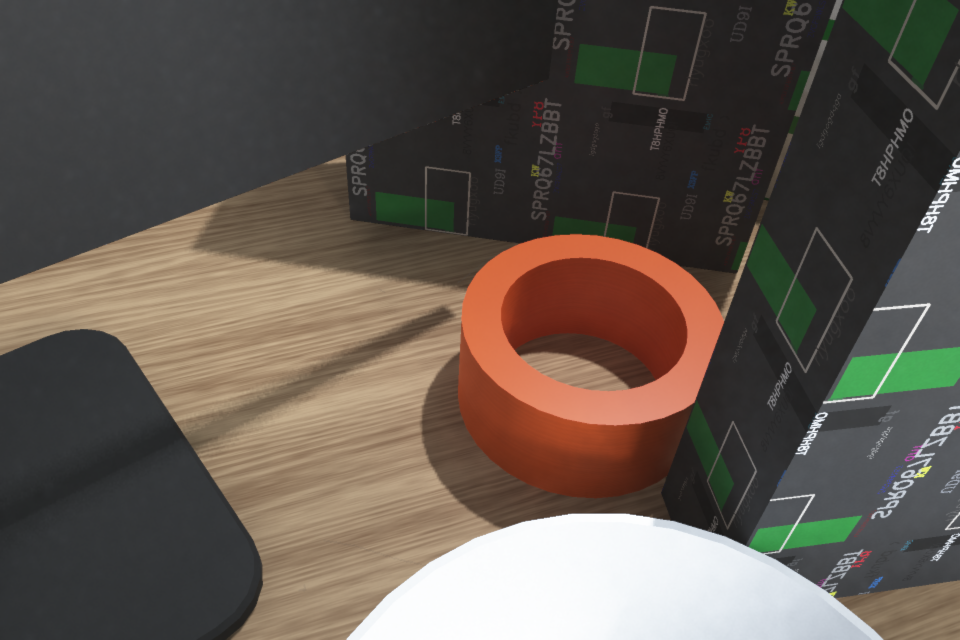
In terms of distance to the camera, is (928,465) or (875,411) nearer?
(875,411)

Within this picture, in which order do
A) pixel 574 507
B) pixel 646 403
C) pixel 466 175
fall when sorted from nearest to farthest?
pixel 646 403
pixel 574 507
pixel 466 175

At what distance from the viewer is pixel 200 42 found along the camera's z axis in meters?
0.239

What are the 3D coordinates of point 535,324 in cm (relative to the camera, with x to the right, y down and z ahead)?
(2.6, 0.2, 38.8)

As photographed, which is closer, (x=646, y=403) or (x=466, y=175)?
(x=646, y=403)

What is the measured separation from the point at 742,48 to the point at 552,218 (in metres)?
0.124

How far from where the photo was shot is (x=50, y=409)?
0.340 meters

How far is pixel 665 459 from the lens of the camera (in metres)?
0.330

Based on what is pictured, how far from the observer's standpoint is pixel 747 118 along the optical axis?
14.66 inches

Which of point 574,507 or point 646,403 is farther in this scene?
point 574,507

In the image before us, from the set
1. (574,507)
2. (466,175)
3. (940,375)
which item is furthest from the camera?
(466,175)

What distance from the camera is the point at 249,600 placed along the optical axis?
28.9 centimetres

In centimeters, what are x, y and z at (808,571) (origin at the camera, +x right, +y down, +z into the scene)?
(11.3, 8.7, 28.7)

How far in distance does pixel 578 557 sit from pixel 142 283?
25.9 cm

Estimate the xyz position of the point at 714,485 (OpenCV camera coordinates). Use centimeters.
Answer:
(8.0, 5.7, 28.5)

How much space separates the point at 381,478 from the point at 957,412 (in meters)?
0.206

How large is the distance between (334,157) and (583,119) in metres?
0.139

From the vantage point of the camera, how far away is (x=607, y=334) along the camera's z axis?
39.4cm

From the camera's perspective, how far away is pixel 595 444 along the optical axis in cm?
30.9

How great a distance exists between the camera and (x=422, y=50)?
0.292m

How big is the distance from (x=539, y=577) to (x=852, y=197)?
5.97 inches

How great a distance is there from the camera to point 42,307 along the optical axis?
39.4cm

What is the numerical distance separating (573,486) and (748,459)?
0.088 meters
